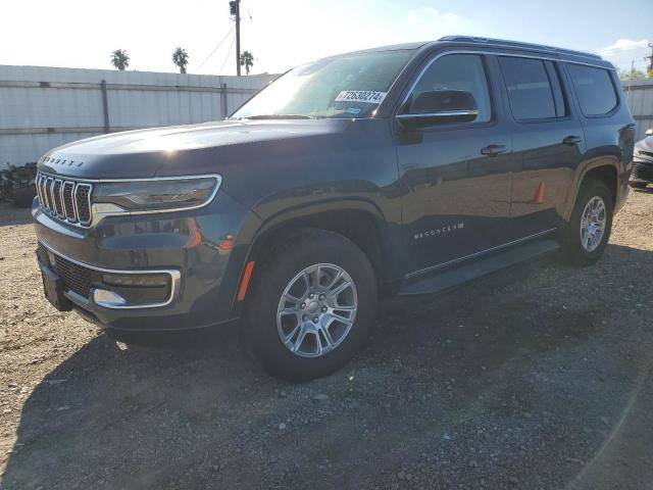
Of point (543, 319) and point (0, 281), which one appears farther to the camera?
point (0, 281)

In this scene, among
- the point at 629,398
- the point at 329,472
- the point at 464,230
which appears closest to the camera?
the point at 329,472

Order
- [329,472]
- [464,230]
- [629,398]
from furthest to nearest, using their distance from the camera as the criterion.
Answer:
[464,230]
[629,398]
[329,472]

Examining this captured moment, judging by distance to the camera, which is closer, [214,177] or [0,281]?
[214,177]

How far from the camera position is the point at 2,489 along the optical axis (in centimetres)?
237

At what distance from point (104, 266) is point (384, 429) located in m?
1.62

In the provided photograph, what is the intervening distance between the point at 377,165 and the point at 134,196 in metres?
1.38

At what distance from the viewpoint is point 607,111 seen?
5469mm

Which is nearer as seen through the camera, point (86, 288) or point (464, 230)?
point (86, 288)

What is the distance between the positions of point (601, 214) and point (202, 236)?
15.0 ft

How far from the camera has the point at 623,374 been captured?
334 centimetres

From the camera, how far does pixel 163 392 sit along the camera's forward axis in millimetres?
3166

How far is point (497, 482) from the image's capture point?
238 centimetres

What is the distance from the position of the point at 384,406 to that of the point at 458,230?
1.41m

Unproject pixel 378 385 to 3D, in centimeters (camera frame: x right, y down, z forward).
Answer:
(31, 83, 320)

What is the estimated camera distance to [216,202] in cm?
262

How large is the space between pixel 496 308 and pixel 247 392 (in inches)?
89.1

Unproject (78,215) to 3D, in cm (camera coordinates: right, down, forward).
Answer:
(-128, -15, 278)

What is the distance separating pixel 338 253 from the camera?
3.11 metres

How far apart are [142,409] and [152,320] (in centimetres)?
63

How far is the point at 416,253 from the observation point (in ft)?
11.6

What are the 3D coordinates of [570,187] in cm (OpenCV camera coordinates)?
(220, -52, 487)

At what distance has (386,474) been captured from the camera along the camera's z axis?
2438 millimetres
